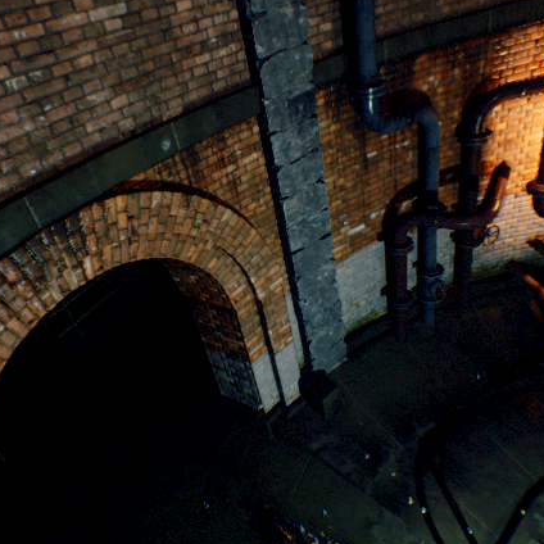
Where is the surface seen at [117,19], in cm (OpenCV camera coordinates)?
(-120, -195, 285)

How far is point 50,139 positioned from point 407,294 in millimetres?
5360

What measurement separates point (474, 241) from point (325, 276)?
245cm

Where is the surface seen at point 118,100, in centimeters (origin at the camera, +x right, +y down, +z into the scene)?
(-125, -139, 307)

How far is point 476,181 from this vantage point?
19.1 feet

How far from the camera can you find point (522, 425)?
619 centimetres

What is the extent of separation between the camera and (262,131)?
4213 mm

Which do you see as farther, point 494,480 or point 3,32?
point 494,480

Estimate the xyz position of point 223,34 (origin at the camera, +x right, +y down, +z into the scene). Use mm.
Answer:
(-448, -2222, 3547)

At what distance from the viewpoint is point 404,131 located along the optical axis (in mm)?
5374

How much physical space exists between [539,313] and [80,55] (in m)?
7.59

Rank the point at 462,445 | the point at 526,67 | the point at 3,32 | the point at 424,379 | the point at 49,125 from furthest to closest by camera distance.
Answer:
the point at 424,379
the point at 462,445
the point at 526,67
the point at 49,125
the point at 3,32

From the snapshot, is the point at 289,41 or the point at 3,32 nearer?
the point at 3,32

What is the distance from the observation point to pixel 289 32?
148 inches

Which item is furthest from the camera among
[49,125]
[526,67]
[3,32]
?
[526,67]

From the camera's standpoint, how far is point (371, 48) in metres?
4.05

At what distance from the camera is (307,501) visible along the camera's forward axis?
5863 mm

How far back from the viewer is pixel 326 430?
20.5 ft

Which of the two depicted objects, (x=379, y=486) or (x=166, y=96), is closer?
(x=166, y=96)

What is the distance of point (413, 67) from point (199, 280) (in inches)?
145

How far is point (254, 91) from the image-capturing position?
3.90 metres

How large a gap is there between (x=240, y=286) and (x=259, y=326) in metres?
0.83

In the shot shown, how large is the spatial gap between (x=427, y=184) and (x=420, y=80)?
4.41 feet
